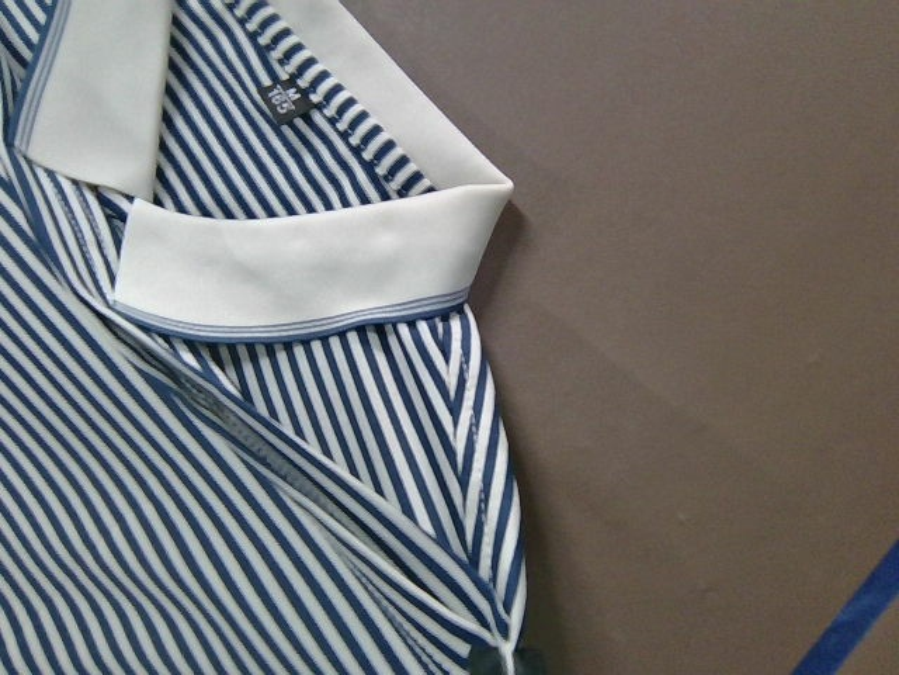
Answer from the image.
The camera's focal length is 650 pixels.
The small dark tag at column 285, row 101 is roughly 1.2 centimetres across.
